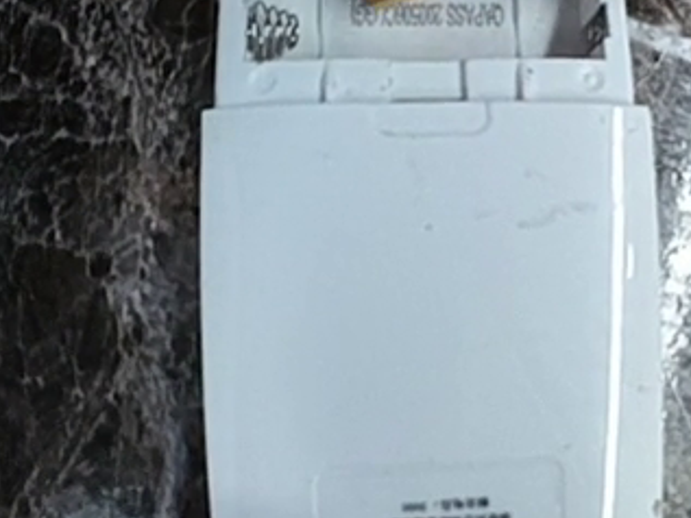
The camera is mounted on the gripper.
Q: How far off is pixel (129, 146) from whoever took this picture?
A: 102 mm
Q: how far between pixel (417, 273) and pixel (295, 405)
A: 20 mm
Q: Checking: how far is pixel (295, 405) from my camera right now?
A: 83 mm
